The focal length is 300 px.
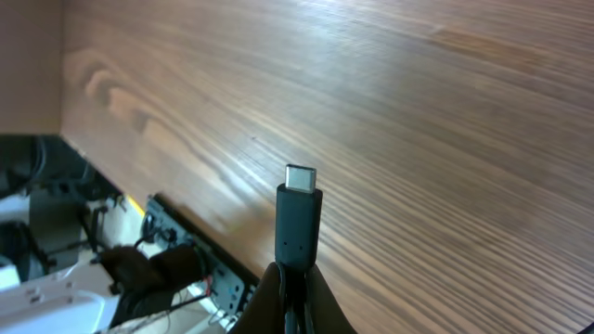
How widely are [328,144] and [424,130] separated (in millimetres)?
103

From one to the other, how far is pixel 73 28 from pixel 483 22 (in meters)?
0.740

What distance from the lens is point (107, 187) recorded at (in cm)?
185.8

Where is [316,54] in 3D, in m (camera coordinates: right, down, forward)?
(0.025, -0.124, 0.333)

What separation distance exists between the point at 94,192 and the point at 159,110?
1.637 metres

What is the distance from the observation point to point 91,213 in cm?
228.5

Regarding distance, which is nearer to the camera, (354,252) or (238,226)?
(354,252)

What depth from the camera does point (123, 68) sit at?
1.776ft

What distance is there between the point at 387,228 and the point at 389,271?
4.7 cm

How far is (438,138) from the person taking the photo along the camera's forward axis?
0.279m

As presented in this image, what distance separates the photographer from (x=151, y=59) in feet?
1.618

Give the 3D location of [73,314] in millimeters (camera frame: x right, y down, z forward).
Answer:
(-206, 139, 279)

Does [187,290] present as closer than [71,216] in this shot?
Yes

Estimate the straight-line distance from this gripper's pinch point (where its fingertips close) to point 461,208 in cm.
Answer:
23.8

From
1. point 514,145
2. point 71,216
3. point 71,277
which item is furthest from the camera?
point 71,216

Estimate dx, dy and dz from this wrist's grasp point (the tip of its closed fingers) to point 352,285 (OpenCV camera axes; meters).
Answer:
(0.067, 0.103, 0.253)

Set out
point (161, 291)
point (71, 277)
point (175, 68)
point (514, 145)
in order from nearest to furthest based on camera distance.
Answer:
point (514, 145) → point (71, 277) → point (161, 291) → point (175, 68)

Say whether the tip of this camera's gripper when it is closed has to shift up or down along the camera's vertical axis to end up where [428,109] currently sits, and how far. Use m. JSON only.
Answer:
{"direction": "up", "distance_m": 0.087}

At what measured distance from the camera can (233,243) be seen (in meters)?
0.447

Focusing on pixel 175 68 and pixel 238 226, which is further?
pixel 175 68

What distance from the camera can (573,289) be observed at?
0.240 m

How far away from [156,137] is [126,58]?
0.156m

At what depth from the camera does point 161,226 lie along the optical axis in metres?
0.493

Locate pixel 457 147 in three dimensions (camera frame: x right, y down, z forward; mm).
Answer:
(148, -16, 271)

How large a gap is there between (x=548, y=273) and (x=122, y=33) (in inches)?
26.36

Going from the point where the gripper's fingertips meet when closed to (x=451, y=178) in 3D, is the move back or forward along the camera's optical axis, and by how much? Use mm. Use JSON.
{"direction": "forward", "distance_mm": 182}

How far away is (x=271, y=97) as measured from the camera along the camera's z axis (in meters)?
0.374
